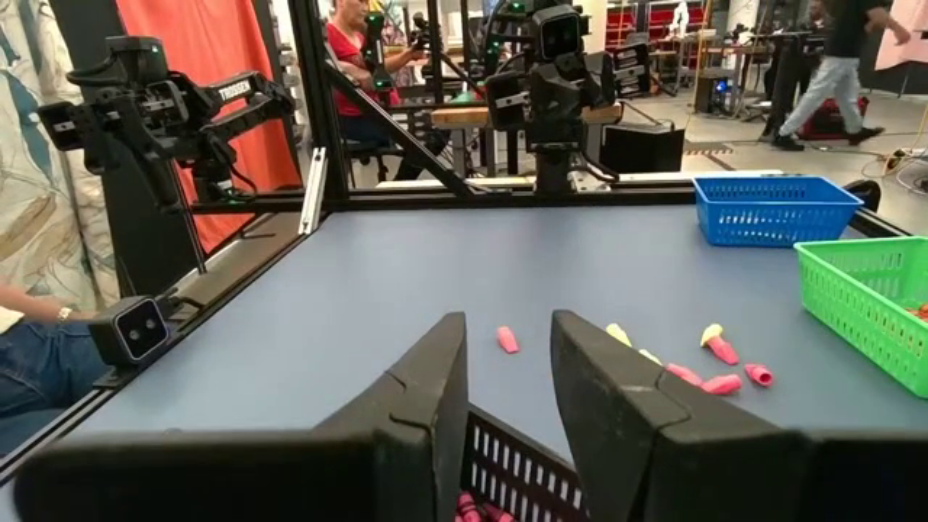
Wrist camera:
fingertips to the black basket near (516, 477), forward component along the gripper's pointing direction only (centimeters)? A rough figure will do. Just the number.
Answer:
9
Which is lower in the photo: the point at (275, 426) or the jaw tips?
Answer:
the point at (275, 426)
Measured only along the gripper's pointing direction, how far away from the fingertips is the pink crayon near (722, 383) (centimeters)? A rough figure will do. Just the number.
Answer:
18
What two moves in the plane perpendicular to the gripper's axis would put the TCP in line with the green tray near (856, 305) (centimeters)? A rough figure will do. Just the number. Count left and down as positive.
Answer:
[-28, 10]
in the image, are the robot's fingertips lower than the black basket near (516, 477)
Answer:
no
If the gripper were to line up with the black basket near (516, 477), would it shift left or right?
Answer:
right
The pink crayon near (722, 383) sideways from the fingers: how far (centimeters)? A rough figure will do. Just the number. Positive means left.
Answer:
-17
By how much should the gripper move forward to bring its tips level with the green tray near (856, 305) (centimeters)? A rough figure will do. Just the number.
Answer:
22
